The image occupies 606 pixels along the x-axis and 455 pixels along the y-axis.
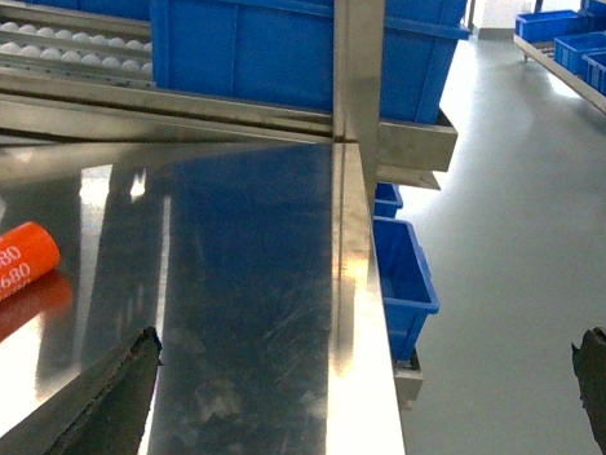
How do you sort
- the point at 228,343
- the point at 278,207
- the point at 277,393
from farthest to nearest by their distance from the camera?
the point at 278,207
the point at 228,343
the point at 277,393

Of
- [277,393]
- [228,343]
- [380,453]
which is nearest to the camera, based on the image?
[380,453]

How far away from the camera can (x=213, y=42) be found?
781 mm

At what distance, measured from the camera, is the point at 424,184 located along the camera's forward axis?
0.863m

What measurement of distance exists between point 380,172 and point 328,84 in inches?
6.44

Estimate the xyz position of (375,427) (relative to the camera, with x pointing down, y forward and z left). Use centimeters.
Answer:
(12.8, 32.9, -4.6)

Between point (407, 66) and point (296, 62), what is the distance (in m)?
0.168

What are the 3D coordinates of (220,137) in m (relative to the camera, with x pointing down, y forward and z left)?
(-0.133, 0.768, 0.122)

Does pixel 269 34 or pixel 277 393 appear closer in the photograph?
pixel 277 393

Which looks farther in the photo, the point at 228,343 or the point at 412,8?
the point at 412,8

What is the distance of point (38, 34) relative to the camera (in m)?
1.060

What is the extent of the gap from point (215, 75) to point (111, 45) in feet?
1.260

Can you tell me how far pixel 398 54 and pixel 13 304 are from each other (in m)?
0.601

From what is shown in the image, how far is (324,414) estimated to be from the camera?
339 mm

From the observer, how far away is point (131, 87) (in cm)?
78.5

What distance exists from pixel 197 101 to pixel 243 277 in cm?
39.7

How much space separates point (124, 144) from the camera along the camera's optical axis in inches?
29.51

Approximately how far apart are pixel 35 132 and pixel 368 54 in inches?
19.83

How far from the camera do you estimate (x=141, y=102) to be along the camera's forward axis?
77.8 cm

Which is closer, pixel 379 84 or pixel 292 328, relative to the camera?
pixel 292 328

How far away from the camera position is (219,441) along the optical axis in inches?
12.70

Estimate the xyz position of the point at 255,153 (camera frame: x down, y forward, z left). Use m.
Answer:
(-0.103, 0.722, 0.066)

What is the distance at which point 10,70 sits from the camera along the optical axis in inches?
30.42
